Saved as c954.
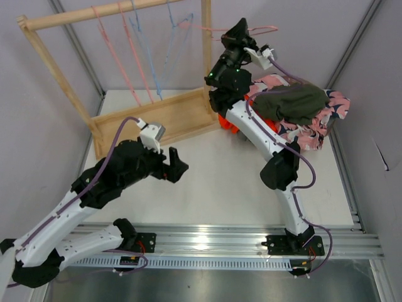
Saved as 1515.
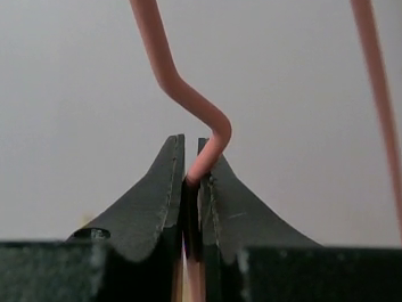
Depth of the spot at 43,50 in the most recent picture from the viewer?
43.6 cm
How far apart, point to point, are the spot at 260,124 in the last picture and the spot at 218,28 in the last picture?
9.9 cm
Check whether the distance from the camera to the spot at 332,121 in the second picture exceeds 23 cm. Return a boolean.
true
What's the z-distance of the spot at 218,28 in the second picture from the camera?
40.6 cm
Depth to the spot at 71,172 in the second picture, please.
45.8 cm
